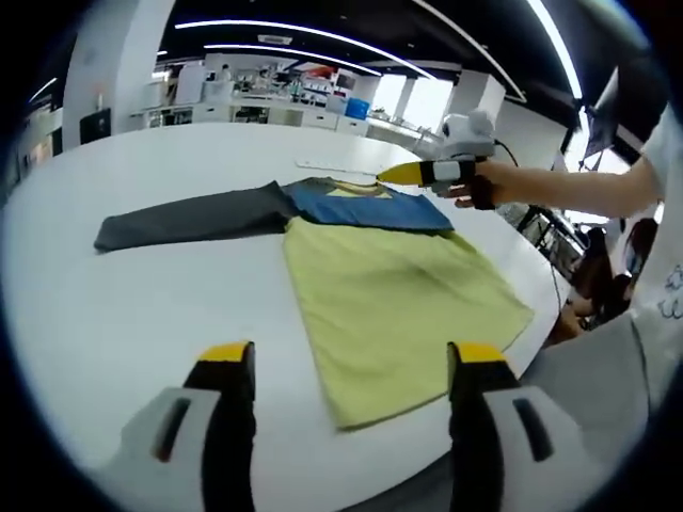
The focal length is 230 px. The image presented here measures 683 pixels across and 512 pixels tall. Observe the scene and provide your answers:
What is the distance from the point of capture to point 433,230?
424mm

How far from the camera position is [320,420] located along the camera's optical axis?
0.13 metres

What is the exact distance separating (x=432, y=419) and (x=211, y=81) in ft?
8.70

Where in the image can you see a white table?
(139, 309)

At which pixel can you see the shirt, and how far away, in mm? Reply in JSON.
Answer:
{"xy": [395, 288], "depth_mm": 269}

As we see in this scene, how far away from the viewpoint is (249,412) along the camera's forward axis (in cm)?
7.3

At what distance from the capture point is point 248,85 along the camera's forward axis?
429.7cm

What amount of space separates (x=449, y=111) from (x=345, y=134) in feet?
13.69

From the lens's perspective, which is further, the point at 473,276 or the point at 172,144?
the point at 172,144

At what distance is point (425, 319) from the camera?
9.50 inches

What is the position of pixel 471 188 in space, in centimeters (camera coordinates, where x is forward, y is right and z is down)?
(29.9, 18.4, -9.4)

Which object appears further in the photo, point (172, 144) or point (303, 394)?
point (172, 144)

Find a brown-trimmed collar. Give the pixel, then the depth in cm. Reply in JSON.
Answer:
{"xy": [358, 187], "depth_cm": 49.4}

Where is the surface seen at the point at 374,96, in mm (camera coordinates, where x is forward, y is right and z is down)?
(5952, 764, -4888)

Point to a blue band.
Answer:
(363, 208)

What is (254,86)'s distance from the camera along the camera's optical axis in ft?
14.57

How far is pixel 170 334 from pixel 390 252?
29.4 centimetres

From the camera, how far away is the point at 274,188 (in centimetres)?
38.0

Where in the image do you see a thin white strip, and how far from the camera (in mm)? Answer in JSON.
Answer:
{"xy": [320, 166], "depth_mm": 550}

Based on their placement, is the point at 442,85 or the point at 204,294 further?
the point at 442,85

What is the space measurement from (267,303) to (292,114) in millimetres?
2838

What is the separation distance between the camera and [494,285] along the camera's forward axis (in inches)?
13.27
